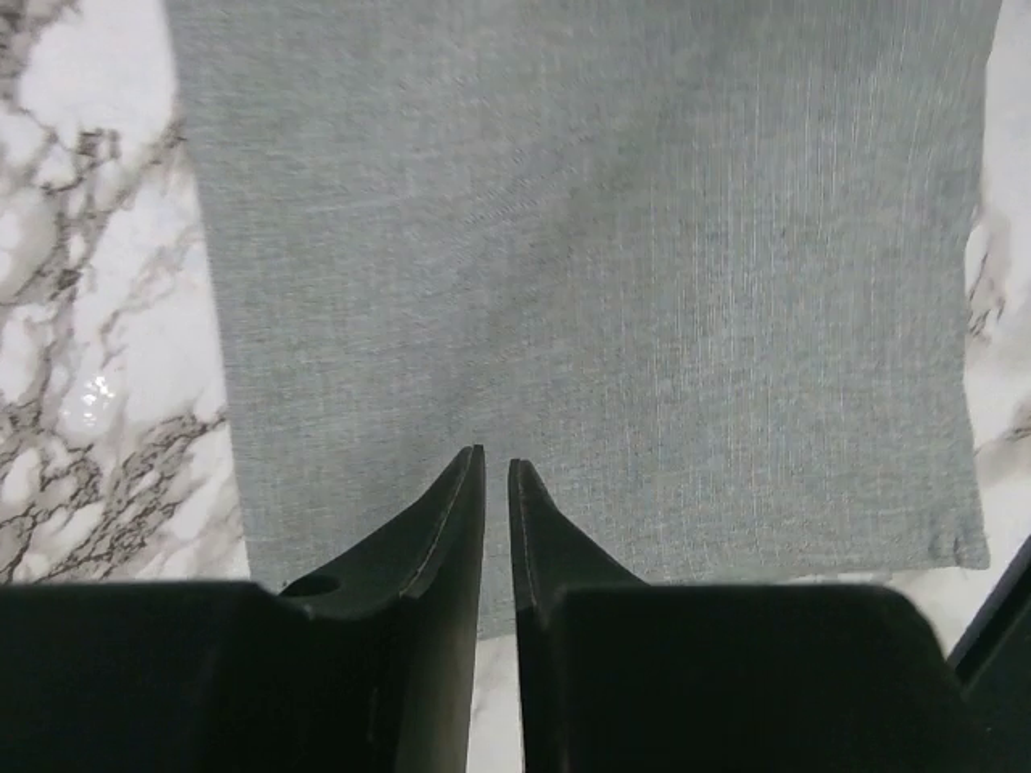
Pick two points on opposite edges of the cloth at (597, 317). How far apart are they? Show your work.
Real span: about 25.5 cm
Endpoints: (219, 317), (964, 317)
Span in the image = 964 - 219 = 745 px
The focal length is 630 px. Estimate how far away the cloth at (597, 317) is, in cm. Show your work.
Depth = focal length * real span / span in the image = 630 * 25.5 / 745 = 21.6 cm
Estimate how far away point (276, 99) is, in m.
0.190
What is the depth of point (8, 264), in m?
0.193
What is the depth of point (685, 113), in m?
0.201
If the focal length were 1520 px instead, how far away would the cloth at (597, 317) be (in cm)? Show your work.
Depth = focal length * real span / span in the image = 1520 * 25.5 / 745 = 52.0 cm
